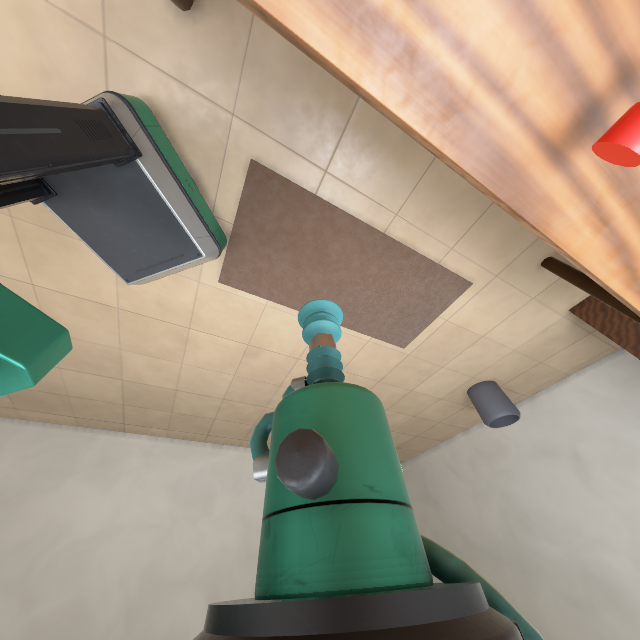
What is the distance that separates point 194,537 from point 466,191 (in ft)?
11.048

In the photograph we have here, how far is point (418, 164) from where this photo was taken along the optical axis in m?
0.995

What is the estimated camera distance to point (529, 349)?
1891 mm

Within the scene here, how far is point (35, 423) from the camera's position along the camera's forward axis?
83.92 inches

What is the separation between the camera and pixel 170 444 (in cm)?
249.1

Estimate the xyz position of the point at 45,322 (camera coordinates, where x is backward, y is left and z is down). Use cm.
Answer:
(-39.0, 47.3, 0.4)

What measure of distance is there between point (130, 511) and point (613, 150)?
329.5 centimetres

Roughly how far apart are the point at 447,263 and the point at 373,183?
0.647 metres

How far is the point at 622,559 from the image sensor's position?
5.398ft

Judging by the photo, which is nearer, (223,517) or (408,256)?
(408,256)

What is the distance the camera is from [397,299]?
145.1 centimetres

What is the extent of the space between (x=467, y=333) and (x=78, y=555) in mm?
3441

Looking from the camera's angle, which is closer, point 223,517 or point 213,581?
point 213,581

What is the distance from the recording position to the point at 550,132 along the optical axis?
30.1 centimetres

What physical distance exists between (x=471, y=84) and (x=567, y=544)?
129.16 inches

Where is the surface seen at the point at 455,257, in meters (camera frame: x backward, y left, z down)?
(-1.299, -0.777, -0.358)

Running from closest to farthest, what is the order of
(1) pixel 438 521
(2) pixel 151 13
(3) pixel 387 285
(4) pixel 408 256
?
1. (2) pixel 151 13
2. (4) pixel 408 256
3. (3) pixel 387 285
4. (1) pixel 438 521

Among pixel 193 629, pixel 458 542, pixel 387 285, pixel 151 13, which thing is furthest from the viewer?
pixel 458 542

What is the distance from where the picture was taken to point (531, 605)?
1953mm

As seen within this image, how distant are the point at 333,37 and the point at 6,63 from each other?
4.201 ft

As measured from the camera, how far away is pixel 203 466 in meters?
2.490

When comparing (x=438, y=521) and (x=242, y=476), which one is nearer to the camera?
(x=242, y=476)

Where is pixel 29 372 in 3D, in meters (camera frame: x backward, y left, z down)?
(-0.364, 0.466, 0.084)
